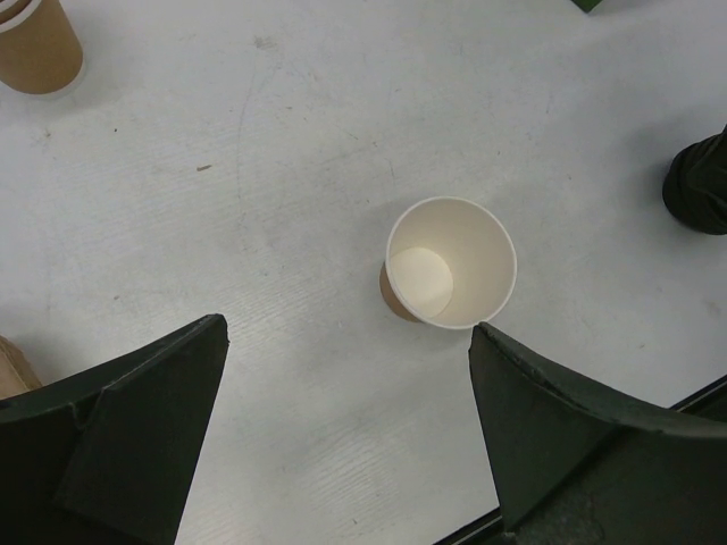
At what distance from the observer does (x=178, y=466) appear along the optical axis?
0.374ft

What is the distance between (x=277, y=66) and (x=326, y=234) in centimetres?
16.0

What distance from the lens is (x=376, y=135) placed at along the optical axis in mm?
395

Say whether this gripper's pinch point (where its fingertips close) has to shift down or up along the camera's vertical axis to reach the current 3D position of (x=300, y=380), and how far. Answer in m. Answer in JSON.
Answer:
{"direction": "down", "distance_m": 0.063}

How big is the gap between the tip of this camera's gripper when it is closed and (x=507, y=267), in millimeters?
181

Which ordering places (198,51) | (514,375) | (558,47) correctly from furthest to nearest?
1. (558,47)
2. (198,51)
3. (514,375)

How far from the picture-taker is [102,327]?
1.091ft

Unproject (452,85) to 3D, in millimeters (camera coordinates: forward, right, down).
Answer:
(416, 86, -180)

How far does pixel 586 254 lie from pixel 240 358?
1.030 ft

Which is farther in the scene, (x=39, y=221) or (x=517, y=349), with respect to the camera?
(x=39, y=221)

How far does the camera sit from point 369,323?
0.363 meters

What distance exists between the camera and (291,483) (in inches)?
13.06

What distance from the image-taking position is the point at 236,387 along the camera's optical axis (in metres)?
0.339

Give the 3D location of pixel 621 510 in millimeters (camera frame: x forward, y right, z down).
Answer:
(63, 37, 33)

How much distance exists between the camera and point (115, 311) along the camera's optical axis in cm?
33.6

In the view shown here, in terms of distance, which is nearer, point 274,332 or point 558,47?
point 274,332

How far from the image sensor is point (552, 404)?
8.4 centimetres

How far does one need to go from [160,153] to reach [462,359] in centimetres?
30.0

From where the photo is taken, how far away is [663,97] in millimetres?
448

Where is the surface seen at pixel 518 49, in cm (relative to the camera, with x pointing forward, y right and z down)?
(43.5, 15.5, -22.4)

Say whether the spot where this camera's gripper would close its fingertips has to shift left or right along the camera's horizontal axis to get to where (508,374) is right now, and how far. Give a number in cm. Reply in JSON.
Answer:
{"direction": "right", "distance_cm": 4.1}

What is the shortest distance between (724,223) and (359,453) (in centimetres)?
36.4

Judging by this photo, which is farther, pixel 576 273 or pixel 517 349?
pixel 576 273

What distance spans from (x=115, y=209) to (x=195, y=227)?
0.064 m

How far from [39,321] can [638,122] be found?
1.831 feet

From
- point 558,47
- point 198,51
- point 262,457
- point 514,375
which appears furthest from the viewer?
point 558,47

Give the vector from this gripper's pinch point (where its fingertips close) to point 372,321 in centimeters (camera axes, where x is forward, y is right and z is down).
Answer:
(21.4, 1.4, 1.9)
